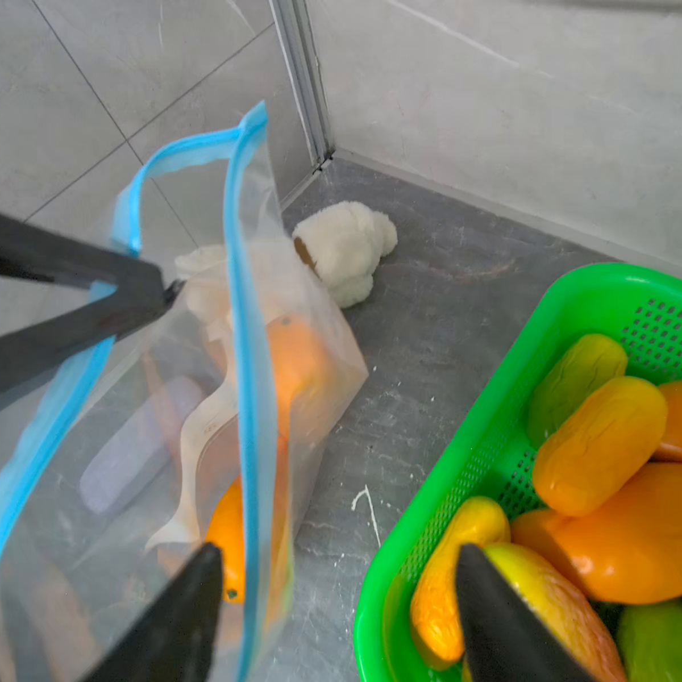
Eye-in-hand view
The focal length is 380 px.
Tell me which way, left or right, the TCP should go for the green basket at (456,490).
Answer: right
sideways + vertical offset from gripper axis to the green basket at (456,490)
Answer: right: 86mm, down: 143mm
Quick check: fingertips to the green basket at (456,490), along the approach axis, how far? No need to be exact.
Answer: 157mm
